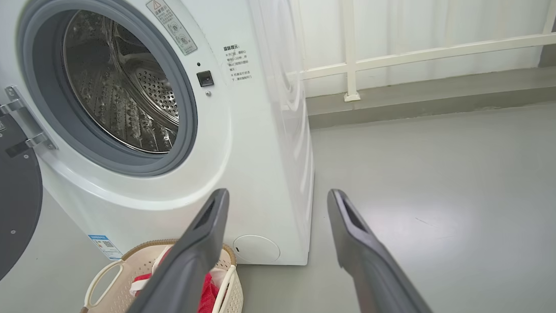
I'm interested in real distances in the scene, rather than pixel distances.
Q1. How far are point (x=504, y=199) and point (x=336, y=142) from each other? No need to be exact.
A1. 52 centimeters

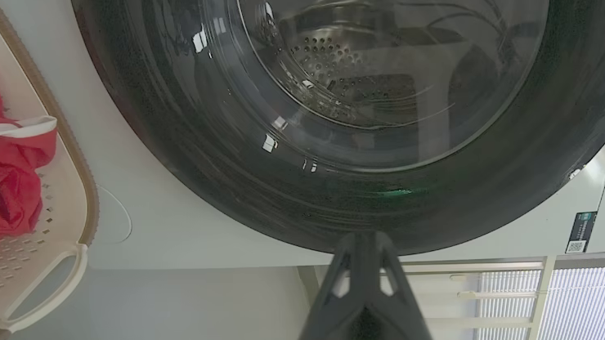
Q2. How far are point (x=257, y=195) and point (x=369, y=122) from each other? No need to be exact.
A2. 14 centimeters

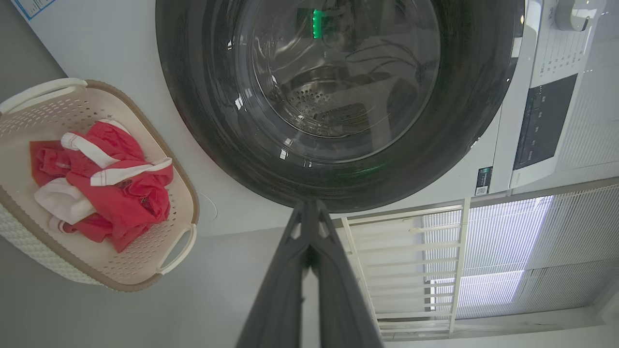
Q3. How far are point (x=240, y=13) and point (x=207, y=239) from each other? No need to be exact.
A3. 47 centimeters

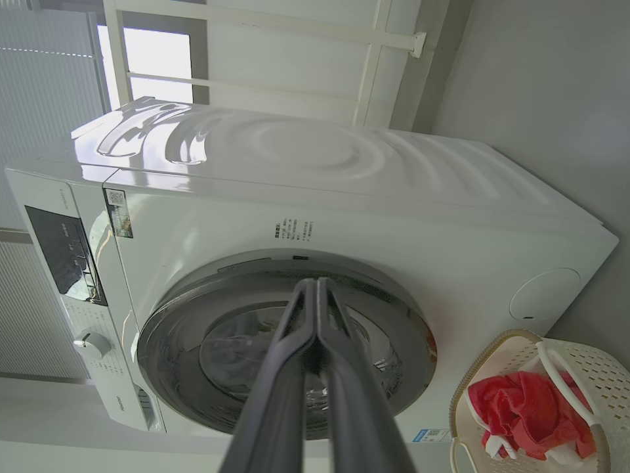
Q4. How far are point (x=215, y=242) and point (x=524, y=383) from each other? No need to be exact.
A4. 44 centimeters

